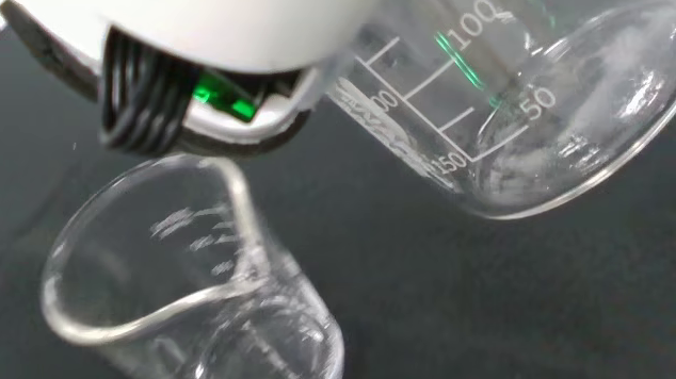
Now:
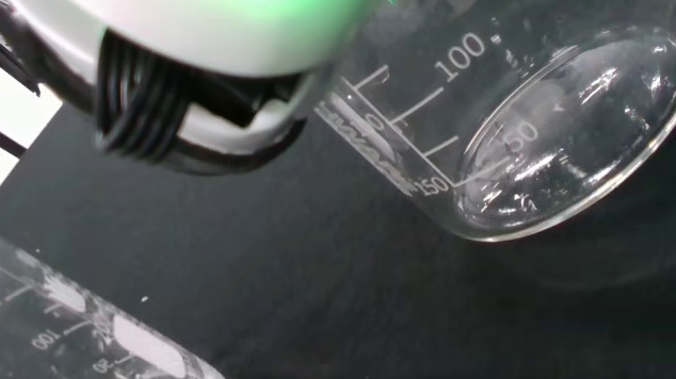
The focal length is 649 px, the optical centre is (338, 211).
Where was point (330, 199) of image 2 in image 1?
[392, 208]
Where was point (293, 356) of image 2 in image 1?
[372, 312]
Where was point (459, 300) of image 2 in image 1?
[491, 306]
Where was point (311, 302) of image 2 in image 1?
[383, 280]
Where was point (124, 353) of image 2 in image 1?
[306, 300]
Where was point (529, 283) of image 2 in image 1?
[535, 308]
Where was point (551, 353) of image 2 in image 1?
[545, 349]
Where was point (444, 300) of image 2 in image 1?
[481, 304]
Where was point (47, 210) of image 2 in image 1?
[73, 112]
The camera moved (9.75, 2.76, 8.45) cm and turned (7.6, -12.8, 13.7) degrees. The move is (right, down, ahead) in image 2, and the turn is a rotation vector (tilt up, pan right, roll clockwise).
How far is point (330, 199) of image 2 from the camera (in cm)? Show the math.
Same point in image 1: (392, 208)
Lens distortion: small
Without the rotation = (392, 208) rotated by (-7.6, 12.8, -13.7) degrees = (551, 264)
Parallax in x = 551 − 330 = 221 px
Pixels from centre = 551 − 338 = 213 px
Depth = (focal length × move right − pixels from centre × move ahead) ÷ parallax = (649 × 9.75 − 213 × 8.45) ÷ 221 = (6327.75 − 1799.85) ÷ 221 = 4527.9 ÷ 221 = 20.5 cm
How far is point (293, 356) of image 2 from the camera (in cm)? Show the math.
Same point in image 1: (372, 312)
Lens distortion: small
Without the rotation = (372, 312) rotated by (-7.6, 12.8, -13.7) degrees = (560, 378)
Parallax in x = 560 − 293 = 267 px
Pixels from centre = 560 − 338 = 222 px
Depth = (focal length × move right − pixels from centre × move ahead) ÷ parallax = (649 × 9.75 − 222 × 8.45) ÷ 267 = (6327.75 − 1875.9) ÷ 267 = 4451.85 ÷ 267 = 16.7 cm
